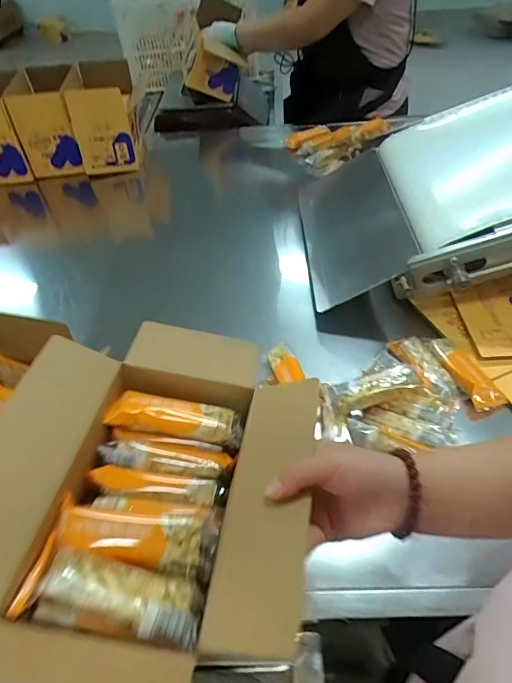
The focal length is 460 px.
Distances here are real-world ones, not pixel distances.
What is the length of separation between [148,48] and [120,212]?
72.2 centimetres

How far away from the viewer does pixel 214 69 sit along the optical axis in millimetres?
1217

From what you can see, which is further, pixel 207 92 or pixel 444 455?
pixel 207 92

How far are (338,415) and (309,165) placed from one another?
741 mm

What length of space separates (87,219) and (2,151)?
0.803 feet

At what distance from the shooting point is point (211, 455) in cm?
43.5

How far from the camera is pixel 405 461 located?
342mm

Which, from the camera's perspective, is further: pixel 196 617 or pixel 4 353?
pixel 4 353

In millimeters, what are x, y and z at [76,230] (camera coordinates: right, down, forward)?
(-497, -306, 1264)

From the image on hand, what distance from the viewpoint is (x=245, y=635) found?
0.48 meters

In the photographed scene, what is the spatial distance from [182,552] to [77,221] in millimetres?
1103

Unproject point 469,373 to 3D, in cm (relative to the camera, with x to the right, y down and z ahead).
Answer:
(29.8, 4.4, 63.7)

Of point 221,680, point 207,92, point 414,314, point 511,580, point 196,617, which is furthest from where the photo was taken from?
point 207,92

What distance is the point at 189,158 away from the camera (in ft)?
4.93

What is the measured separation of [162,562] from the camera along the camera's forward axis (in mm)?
349

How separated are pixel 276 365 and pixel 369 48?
1010 mm

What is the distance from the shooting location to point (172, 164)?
154.9 cm

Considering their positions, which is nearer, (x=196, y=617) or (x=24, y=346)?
(x=196, y=617)

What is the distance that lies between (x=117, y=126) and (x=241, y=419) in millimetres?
900

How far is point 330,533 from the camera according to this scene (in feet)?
1.12

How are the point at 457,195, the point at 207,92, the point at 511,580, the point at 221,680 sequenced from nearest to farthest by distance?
the point at 511,580 < the point at 221,680 < the point at 457,195 < the point at 207,92

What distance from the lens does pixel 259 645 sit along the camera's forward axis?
0.48 m

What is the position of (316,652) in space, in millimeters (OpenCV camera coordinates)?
(64, 327, 480)
